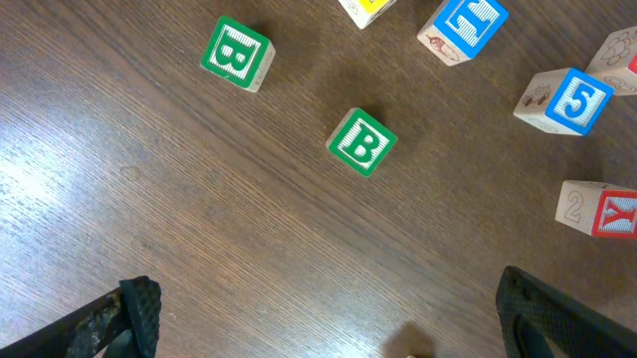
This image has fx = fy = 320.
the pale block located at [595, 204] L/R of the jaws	right
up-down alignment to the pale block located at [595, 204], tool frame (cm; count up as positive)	-2.9
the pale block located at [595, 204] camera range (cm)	19.9
